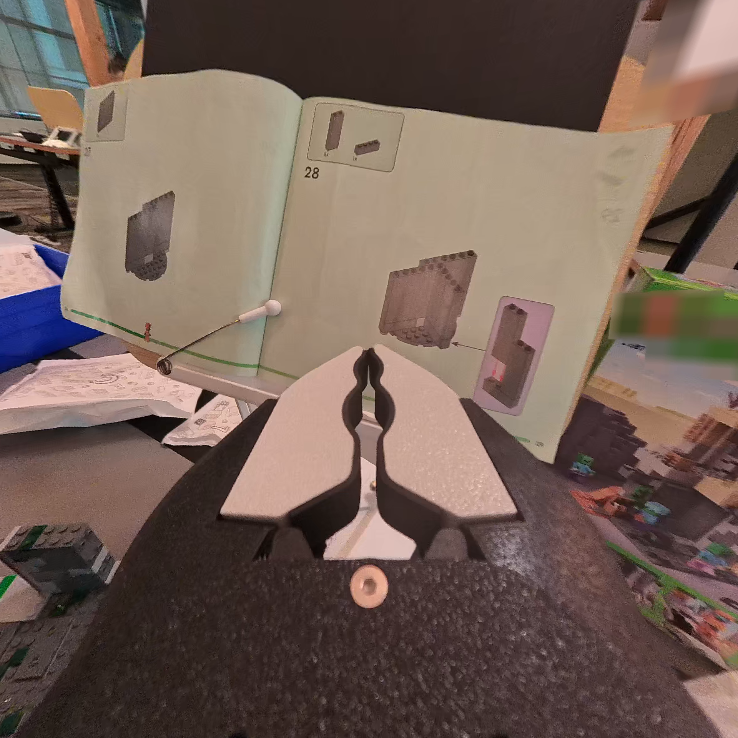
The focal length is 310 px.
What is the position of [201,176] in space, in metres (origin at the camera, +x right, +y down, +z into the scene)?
(-0.105, -0.121, 0.195)

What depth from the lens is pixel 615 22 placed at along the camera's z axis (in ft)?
0.501

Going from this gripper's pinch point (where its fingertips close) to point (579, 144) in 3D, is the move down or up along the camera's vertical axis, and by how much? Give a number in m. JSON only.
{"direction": "up", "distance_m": 0.107}

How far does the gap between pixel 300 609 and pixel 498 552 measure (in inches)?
1.43

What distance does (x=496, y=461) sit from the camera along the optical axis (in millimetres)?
76

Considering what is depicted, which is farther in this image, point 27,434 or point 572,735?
point 27,434

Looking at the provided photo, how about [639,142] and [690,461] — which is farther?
[690,461]

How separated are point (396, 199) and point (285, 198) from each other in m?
0.072

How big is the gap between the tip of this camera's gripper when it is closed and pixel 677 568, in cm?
31.2

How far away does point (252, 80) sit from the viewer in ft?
0.584

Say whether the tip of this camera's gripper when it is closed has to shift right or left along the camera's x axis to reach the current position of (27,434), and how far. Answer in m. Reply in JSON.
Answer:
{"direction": "left", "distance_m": 0.395}

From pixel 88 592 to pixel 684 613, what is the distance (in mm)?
477

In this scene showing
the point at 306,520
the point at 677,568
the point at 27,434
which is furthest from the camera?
the point at 27,434

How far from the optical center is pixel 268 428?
84 mm

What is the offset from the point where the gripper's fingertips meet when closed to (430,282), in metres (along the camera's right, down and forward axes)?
(0.036, -0.043, 0.039)

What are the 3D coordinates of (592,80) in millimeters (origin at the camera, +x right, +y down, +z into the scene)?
(114, -147, 157)

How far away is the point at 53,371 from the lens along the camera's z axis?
16.39 inches

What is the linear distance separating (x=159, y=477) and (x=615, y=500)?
435 mm

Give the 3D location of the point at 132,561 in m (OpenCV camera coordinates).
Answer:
(-0.043, 0.035, 0.056)

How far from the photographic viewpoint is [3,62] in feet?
13.677

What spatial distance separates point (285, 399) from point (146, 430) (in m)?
0.385

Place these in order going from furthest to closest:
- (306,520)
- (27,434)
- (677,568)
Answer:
(27,434)
(677,568)
(306,520)

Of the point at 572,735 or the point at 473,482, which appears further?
the point at 473,482

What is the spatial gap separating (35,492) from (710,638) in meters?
0.612

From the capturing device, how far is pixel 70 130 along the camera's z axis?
2262mm

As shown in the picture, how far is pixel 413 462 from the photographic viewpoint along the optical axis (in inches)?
2.95

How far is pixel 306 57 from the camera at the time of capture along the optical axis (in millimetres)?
182
